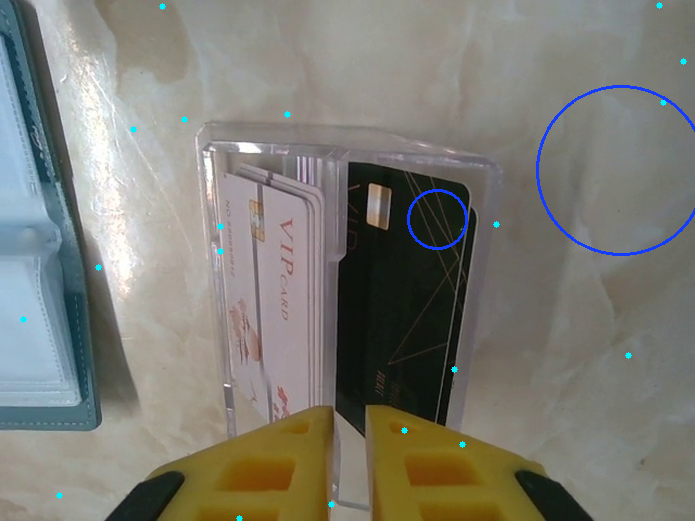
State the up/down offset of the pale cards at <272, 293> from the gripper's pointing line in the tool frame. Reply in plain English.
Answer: 0.9 centimeters up.
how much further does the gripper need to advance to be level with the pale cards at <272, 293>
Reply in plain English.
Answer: 4.2 centimeters ahead.
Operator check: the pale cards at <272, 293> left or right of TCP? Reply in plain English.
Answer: Left, no doubt.
